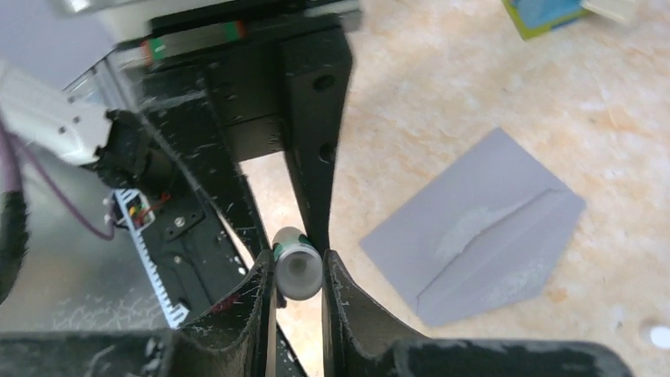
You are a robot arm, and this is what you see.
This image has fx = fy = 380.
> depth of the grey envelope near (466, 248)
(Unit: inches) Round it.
Its depth is about 17 inches.
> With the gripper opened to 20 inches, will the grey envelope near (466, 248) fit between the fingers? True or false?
true
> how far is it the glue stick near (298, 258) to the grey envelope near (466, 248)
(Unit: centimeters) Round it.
34 centimeters
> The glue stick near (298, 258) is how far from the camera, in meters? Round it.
Close to 0.14 meters.
